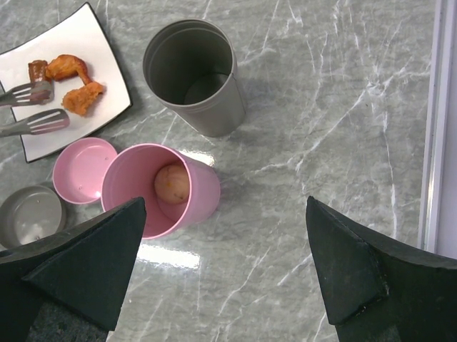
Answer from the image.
**In 3D, how far are the fingertips from the pink container at x=131, y=174?
Options: 24.3 cm | 64.5 cm | 39.6 cm**
24.3 cm

**Would you say the grey container at x=189, y=62 is less than 70 cm from the gripper's fingertips?
Options: No | Yes**
Yes

